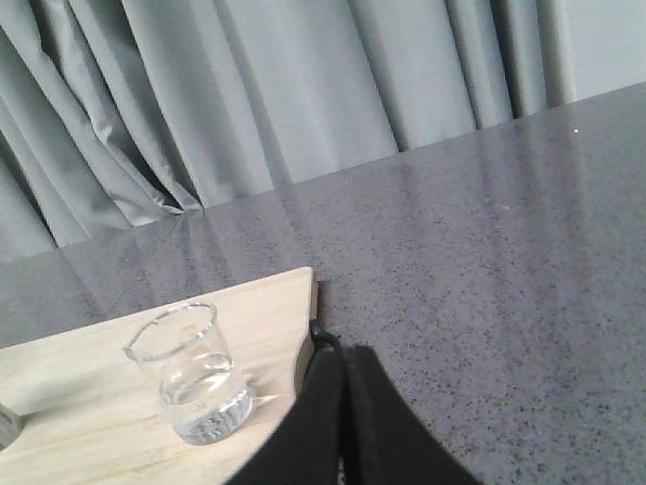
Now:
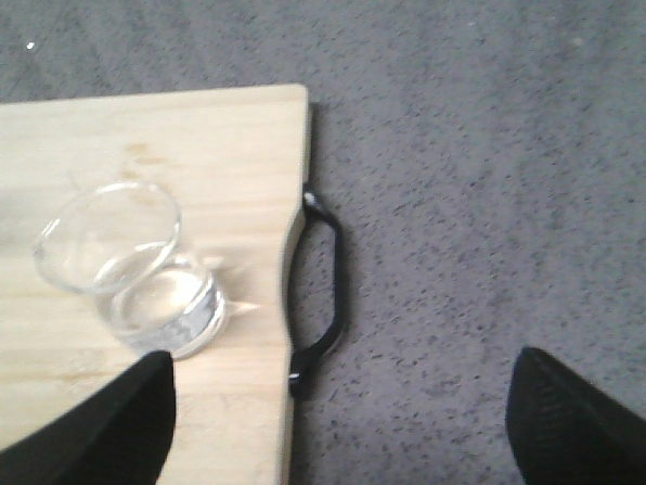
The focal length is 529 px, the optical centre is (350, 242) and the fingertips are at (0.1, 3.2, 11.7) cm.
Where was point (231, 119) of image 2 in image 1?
[259, 295]
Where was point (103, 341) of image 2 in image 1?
[163, 442]
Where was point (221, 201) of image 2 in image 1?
[251, 341]
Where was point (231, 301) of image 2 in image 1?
[257, 397]
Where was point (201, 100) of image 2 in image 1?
[237, 289]
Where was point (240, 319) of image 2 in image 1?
[263, 407]
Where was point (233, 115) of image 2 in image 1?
[260, 292]
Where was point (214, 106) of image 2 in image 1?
[246, 291]
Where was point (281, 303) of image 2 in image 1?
[294, 391]
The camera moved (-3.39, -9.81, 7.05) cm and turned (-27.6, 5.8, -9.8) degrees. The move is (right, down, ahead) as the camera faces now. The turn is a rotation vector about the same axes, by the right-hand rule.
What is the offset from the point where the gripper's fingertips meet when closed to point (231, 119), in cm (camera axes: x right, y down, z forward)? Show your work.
Same point in image 1: (259, 295)
Lens distortion: small
Corrected for the turn = (259, 295) rotated by (27.6, -5.8, 9.8) degrees = (207, 5)
Disparity in y = 5 - 119 = -114 px
Pixels from centre = 5 - 242 = -237 px
Depth = (focal length · move down - pixels from centre · move ahead) / disparity = (529 · (-9.81) - (-237) · 7.05) / (-114) = (-5189.49 - (-1670.85)) / (-114) = -3518.64 / (-114) = 30.9 cm
Right of the camera = (x - centre x) · depth / focal length = (231 - 350) · 30.9 / 529 = -7.0 cm
Down from the camera = (y - centre y) · depth / focal length = (119 - 242) · 30.9 / 529 = -7.2 cm
Offset = (right, down, depth) - fingertips = (-7.0, -7.2, 30.9) - (0.1, 3.2, 11.7) = (-7.1, -10.4, 19.2) cm
Between the fingers? no
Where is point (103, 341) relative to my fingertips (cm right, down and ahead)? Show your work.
Same point in image 1: (163, 442)
Lens distortion: small
Corrected for the turn = (163, 442) rotated by (27.6, -5.8, 9.8) degrees = (100, 143)
Disparity in y = 143 - 341 = -198 px
Pixels from centre = 143 - 242 = -99 px
Depth = (focal length · move down - pixels from centre · move ahead) / disparity = (529 · (-9.81) - (-99) · 7.05) / (-198) = (-5189.49 - (-697.95)) / (-198) = -4491.54 / (-198) = 22.7 cm
Right of the camera = (x - centre x) · depth / focal length = (103 - 350) · 22.7 / 529 = -10.6 cm
Down from the camera = (y - centre y) · depth / focal length = (341 - 242) · 22.7 / 529 = 4.2 cm
Offset = (right, down, depth) - fingertips = (-10.6, 4.2, 22.7) - (0.1, 3.2, 11.7) = (-10.7, 1.0, 11.0) cm
Between the fingers? no
